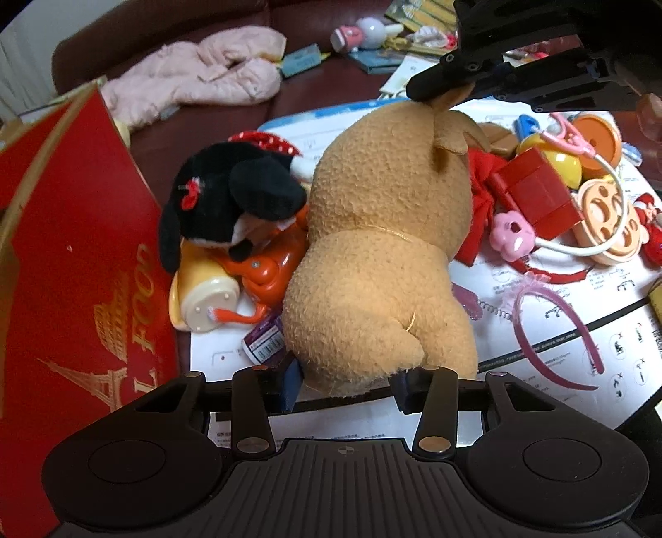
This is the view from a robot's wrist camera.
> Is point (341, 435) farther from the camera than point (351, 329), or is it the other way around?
point (341, 435)
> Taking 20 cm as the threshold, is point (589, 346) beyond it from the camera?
yes
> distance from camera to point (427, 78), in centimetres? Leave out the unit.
13.5
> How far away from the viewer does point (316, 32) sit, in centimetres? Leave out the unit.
72.5
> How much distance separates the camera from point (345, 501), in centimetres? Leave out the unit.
4.4
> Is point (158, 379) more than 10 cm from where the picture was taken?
yes
